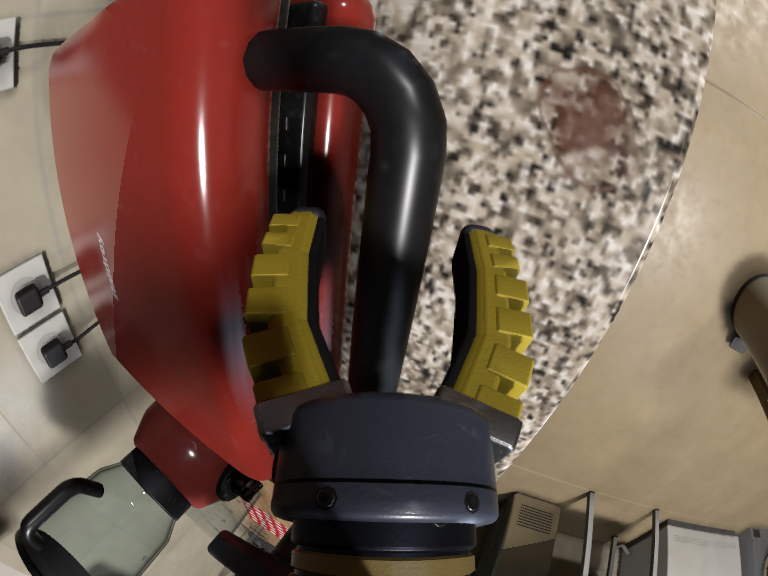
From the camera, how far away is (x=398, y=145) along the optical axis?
3.26 inches

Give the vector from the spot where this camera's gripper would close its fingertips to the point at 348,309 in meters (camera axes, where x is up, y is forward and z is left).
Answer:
(-0.025, 0.133, 0.029)

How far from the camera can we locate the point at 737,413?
33.27 inches

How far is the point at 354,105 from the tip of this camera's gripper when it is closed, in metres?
0.085

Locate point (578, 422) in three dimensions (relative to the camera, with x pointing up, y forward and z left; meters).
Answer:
(-0.577, 1.240, -0.835)

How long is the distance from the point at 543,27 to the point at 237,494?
50.5 centimetres

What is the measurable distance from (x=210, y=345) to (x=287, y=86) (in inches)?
4.17

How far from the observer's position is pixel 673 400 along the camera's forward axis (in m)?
0.990

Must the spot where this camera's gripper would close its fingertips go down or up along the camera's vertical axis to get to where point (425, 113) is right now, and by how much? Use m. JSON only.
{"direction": "up", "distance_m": 0.035}

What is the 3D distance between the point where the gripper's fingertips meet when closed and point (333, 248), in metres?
0.072

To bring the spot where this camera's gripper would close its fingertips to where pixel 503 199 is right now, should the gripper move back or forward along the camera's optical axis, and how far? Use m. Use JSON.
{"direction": "forward", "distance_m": 0.049}

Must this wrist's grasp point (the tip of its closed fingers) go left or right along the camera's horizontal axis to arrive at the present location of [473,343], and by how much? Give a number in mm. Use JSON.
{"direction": "right", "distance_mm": 21}

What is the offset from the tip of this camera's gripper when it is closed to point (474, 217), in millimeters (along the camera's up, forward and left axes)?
(29, 61, -47)

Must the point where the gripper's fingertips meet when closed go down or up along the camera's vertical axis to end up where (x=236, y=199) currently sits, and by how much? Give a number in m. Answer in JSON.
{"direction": "up", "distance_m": 0.021}

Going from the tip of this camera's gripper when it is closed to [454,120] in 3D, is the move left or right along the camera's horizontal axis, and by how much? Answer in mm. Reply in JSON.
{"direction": "right", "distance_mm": 34}

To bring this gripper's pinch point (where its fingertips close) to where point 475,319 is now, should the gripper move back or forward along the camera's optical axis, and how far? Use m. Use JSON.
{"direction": "back", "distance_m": 0.027}

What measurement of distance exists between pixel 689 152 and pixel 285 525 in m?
1.478

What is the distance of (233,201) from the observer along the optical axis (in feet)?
0.352

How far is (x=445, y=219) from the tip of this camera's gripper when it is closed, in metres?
0.082

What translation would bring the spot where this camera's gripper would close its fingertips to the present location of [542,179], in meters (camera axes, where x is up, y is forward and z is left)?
(0.046, 0.035, -0.078)
